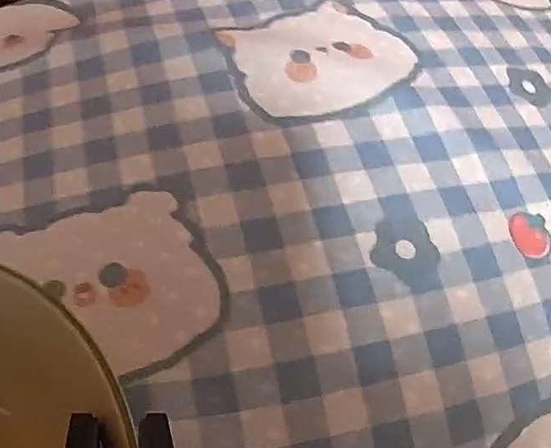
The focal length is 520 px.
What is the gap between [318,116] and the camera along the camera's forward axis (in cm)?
23.6

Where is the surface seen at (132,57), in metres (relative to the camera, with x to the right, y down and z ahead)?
(-0.069, -0.087, 0.252)

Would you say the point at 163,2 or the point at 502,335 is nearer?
the point at 502,335

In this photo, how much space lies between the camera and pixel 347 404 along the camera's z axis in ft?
0.561

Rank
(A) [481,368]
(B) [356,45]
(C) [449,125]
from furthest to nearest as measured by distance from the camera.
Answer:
(B) [356,45] → (C) [449,125] → (A) [481,368]

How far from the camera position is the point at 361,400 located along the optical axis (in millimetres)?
172

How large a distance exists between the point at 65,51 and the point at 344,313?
196 millimetres

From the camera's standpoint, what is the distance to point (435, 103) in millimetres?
246

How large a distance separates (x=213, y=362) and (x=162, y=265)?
0.043 meters

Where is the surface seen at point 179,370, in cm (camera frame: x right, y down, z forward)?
(-3.3, 5.1, 17.2)

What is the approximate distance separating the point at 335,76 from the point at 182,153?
0.289 feet

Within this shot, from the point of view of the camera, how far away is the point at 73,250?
19.4 cm

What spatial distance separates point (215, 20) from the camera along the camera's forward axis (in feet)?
0.886

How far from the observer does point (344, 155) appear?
225mm

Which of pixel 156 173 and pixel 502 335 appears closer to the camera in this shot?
pixel 502 335

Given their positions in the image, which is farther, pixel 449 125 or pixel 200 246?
pixel 449 125

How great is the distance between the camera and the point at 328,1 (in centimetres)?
28.5

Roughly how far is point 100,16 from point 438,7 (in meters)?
0.201

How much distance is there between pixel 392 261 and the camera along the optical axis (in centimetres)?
20.0

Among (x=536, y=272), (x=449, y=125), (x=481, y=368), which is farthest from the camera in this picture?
(x=449, y=125)

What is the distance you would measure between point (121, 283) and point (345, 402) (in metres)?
0.093

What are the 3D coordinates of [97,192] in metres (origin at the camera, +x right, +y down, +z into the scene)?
(-0.074, -0.014, 0.208)
